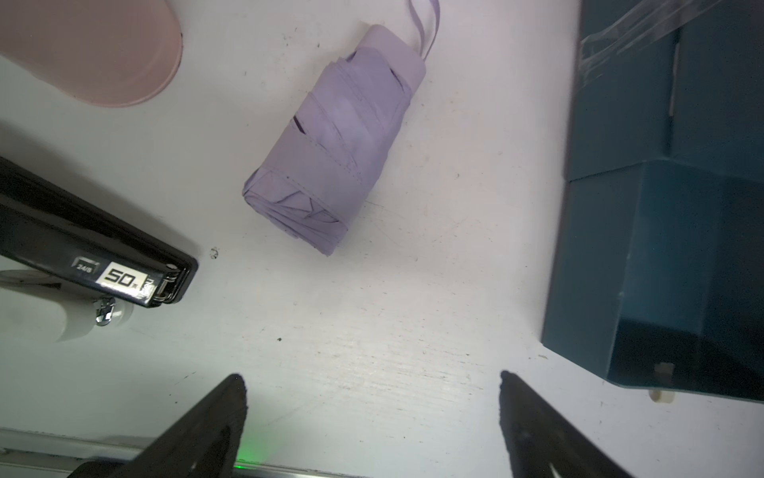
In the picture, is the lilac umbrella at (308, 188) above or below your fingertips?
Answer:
Above.
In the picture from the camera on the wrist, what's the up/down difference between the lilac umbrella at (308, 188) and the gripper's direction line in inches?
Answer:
1.4in up.
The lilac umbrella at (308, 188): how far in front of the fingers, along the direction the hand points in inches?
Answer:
4.2in.
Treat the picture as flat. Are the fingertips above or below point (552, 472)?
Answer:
Above.
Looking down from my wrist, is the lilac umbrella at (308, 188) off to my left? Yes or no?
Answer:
Yes.
